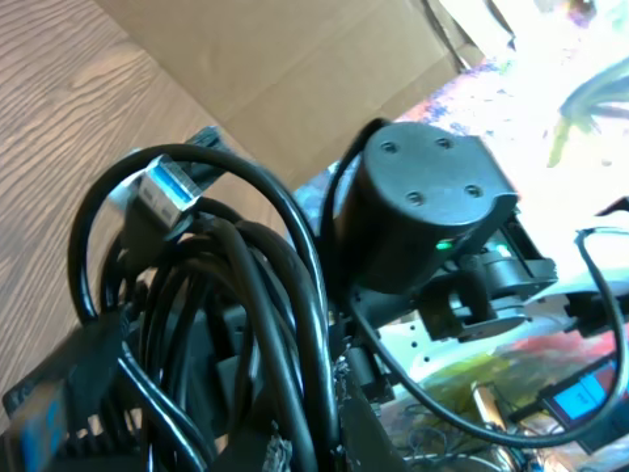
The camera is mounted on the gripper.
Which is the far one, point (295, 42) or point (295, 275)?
point (295, 42)
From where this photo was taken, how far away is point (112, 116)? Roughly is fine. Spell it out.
fifty-eight centimetres
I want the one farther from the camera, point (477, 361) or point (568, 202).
point (477, 361)
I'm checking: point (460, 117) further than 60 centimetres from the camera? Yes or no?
yes
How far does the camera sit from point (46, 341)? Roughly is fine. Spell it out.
thirty-five centimetres
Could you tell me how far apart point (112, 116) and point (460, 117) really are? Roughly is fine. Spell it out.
sixty-five centimetres
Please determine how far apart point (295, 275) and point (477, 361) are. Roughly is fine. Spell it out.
one hundred fifty-one centimetres
